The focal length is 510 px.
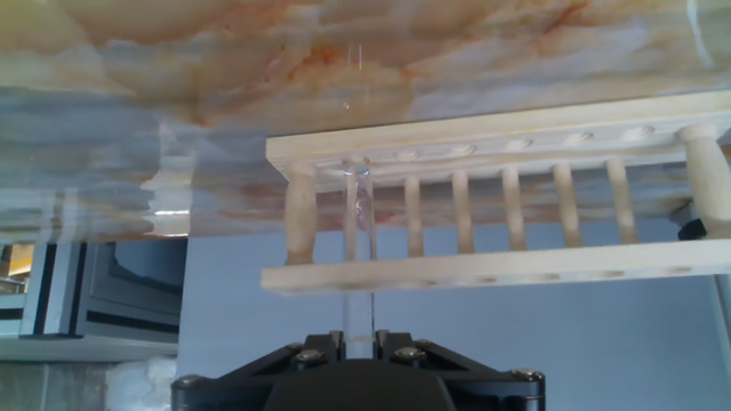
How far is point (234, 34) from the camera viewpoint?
0.19m

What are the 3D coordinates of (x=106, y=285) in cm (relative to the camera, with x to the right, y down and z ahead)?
(-31.1, 10.1, 61.5)

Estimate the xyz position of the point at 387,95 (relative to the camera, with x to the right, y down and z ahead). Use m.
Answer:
(0.008, -0.048, 0.237)

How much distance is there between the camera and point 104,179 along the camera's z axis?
1.079ft

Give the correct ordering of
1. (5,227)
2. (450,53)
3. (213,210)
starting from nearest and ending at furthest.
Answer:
(450,53) → (213,210) → (5,227)

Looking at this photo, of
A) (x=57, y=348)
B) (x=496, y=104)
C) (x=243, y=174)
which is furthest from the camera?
(x=57, y=348)

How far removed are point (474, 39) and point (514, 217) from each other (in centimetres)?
11.8

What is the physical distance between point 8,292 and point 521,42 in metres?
0.58

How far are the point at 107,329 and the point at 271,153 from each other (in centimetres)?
46.0

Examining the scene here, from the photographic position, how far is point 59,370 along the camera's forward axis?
1420 mm

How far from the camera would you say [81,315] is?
22.31 inches

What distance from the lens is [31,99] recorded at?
0.23 metres

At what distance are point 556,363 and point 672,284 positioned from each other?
0.531 ft

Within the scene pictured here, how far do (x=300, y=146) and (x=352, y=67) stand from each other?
0.07 meters

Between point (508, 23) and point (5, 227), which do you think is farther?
point (5, 227)

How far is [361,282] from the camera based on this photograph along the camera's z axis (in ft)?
0.80

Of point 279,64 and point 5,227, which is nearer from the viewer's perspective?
point 279,64

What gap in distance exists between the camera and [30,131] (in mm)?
261

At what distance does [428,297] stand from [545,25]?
450 mm

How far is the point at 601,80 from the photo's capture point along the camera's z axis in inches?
9.06

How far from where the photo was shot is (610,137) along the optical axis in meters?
0.26

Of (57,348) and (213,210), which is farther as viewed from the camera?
(57,348)

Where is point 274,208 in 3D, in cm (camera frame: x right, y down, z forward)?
(-7.2, 0.6, 39.5)
